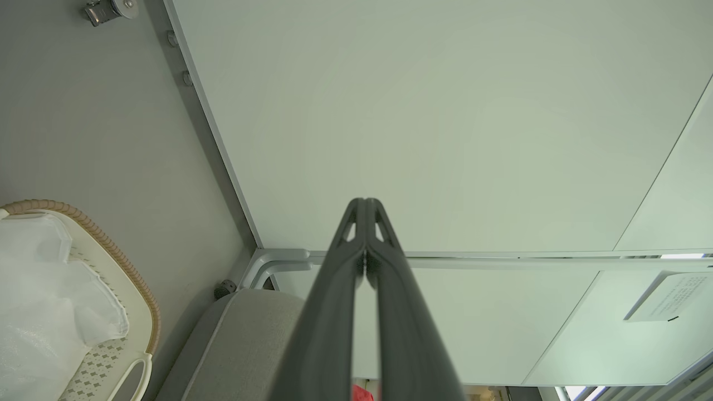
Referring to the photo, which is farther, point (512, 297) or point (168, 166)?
point (512, 297)

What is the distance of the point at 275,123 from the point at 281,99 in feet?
0.21

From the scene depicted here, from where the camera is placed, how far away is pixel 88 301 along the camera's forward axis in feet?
1.24

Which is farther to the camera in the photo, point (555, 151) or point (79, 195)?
point (555, 151)

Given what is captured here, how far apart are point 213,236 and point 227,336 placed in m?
0.30

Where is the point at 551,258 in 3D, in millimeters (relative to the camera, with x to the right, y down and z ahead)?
(603, 210, 841)

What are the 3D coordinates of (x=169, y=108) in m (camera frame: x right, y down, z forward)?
(-0.442, -0.196, 0.627)

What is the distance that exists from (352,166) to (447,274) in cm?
52.0

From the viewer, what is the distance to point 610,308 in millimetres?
945

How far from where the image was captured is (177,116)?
650 millimetres

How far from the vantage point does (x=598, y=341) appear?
1.08 meters

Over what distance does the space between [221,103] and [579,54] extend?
767 millimetres

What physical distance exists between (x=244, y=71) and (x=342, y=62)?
0.719 feet

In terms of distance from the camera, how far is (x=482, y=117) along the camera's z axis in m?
0.61

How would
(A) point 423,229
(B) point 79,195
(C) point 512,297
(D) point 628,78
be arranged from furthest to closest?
(C) point 512,297
(A) point 423,229
(D) point 628,78
(B) point 79,195

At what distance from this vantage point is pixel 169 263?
62.5 cm

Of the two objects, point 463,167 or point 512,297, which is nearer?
point 463,167

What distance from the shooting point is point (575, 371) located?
126.3 cm

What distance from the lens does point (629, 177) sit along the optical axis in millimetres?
655

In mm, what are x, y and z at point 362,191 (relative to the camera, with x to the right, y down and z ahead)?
(14, 1, 762)

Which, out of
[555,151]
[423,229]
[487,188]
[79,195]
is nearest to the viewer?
[79,195]

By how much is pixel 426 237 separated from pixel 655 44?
2.166 ft

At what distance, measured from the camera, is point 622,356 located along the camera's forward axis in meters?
1.16
